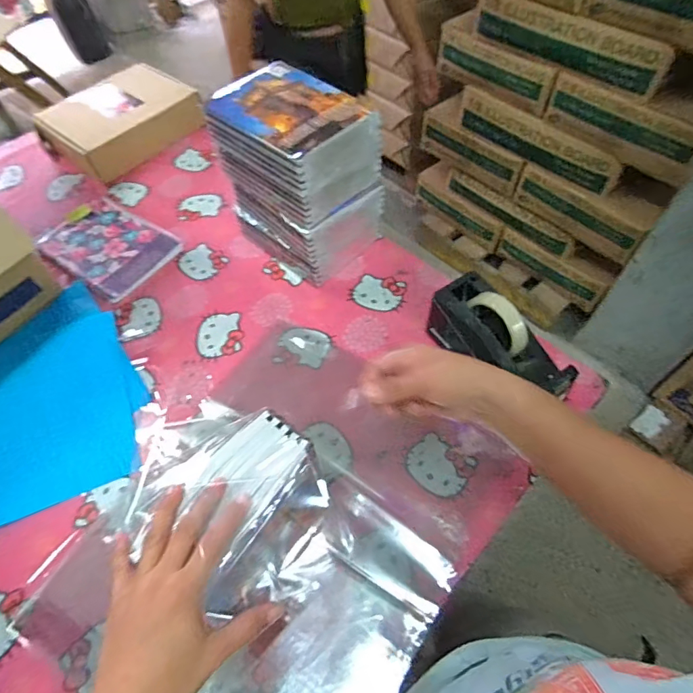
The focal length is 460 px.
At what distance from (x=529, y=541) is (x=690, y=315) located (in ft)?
3.233

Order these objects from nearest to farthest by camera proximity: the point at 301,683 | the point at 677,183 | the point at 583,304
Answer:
1. the point at 301,683
2. the point at 677,183
3. the point at 583,304

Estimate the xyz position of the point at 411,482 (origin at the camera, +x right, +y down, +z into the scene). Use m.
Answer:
(0.082, 0.170, 0.569)

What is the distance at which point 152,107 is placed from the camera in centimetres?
91.7

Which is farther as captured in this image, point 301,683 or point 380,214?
point 380,214

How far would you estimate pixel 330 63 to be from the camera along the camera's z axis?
1226 mm

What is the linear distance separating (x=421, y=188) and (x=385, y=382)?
1558 mm

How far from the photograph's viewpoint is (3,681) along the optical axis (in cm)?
46.8

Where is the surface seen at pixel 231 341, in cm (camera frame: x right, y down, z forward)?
(-17.4, -0.8, 68.9)

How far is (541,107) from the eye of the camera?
1252mm

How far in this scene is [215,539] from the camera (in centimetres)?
34.1

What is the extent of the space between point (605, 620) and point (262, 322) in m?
0.561

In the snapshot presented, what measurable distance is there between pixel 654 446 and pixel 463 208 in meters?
1.002

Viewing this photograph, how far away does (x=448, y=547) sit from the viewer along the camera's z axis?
0.528 metres

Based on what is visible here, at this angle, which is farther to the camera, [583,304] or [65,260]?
[583,304]

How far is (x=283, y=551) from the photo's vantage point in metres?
0.528

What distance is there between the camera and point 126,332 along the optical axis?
70.4 cm

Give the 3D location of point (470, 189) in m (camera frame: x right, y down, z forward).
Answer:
(0.450, -0.567, 1.648)

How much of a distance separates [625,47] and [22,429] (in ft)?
4.652

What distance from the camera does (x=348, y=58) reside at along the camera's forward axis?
1.233m

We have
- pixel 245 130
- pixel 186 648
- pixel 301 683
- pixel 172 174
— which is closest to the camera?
pixel 186 648

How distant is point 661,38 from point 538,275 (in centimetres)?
74.9

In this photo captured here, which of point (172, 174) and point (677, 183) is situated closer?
point (172, 174)
